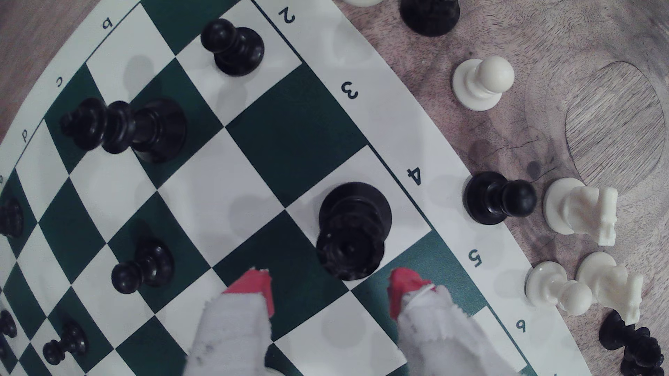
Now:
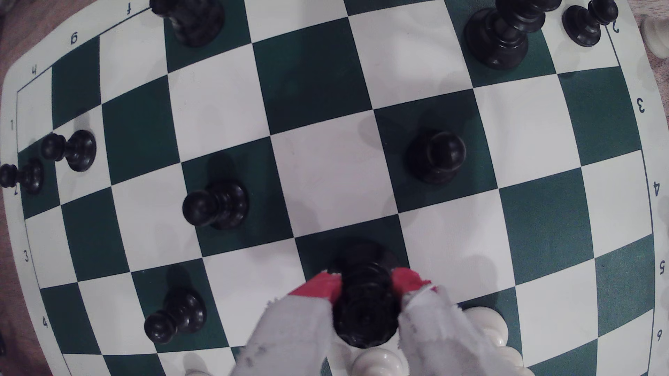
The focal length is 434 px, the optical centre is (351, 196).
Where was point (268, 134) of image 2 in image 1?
[70, 284]
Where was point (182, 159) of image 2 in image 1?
[46, 315]
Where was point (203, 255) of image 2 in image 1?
[85, 372]
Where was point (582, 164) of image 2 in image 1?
[286, 205]
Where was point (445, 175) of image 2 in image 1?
[159, 279]
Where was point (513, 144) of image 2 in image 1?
[207, 222]
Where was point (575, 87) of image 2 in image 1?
[249, 128]
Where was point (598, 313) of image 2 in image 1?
[392, 337]
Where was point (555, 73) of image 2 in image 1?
[223, 127]
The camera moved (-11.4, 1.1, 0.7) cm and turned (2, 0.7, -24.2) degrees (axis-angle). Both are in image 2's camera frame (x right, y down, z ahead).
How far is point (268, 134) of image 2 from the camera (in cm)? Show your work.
In image 1: (70, 284)
Lens distortion: too large to triangulate
Depth by eye ≈ 15.0 cm
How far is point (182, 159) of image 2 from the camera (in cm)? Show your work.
In image 1: (46, 315)
Lens distortion: too large to triangulate
Depth by eye ≈ 15.2 cm
